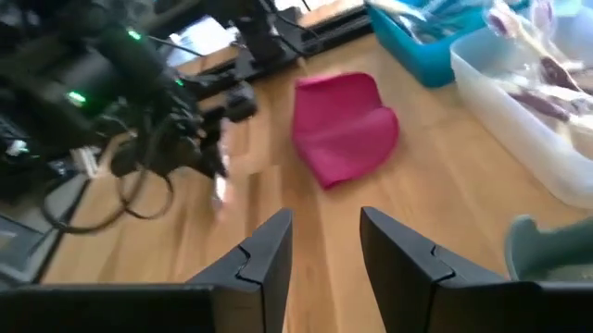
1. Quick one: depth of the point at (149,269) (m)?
0.351 meters
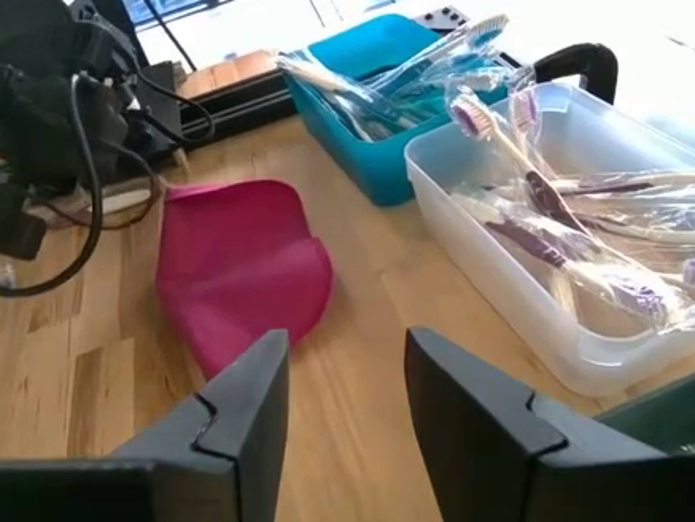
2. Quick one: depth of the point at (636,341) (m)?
0.225 meters
